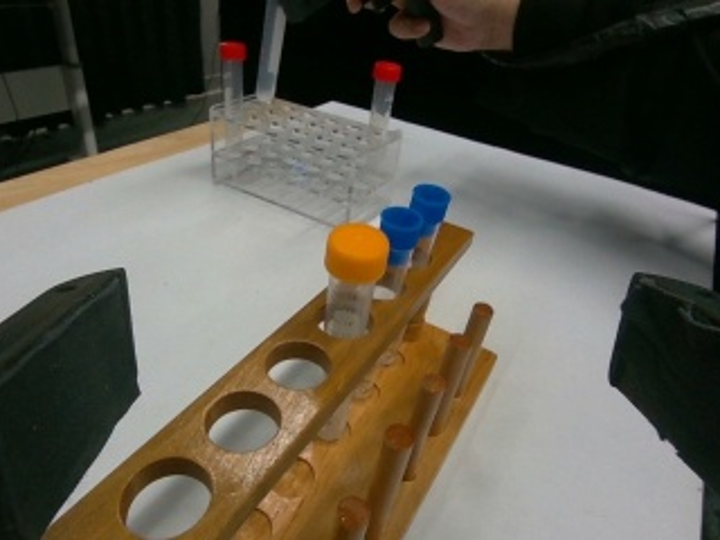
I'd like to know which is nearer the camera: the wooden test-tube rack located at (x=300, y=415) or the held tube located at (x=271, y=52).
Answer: The wooden test-tube rack
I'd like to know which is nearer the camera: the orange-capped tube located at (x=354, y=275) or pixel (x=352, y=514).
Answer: Pixel (x=352, y=514)
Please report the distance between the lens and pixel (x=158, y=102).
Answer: 244 cm
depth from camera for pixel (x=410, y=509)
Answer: 20 cm
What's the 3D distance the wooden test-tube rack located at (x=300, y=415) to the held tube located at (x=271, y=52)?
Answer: 33 cm
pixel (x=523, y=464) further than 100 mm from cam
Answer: Yes
